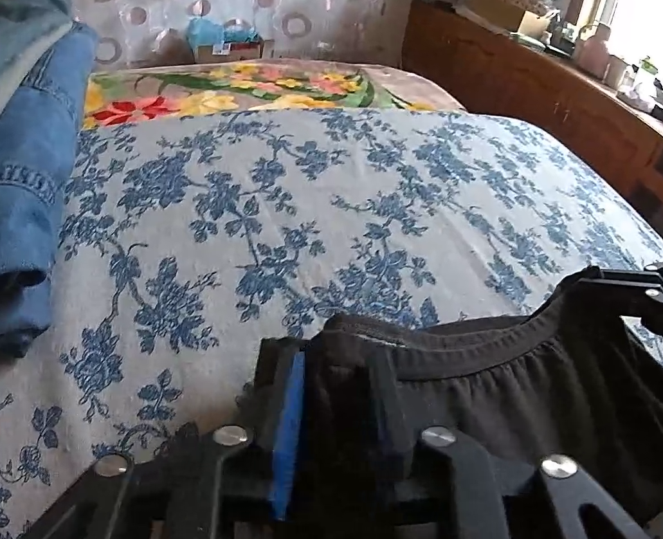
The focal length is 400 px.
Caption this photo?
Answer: A robot gripper reaches for dark clothing on a floral-covered surface beside folded denim.
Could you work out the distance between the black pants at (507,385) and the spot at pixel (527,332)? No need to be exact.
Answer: 3 cm
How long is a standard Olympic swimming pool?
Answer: An Olympic swimming pool is 50 metres long.
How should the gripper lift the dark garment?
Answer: Pinch it firmly by the waistband and lift slowly so the fabric doesn't slip.
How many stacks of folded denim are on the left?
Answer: There is one stack of folded denim on the left.
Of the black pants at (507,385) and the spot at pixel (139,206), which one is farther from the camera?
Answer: the spot at pixel (139,206)
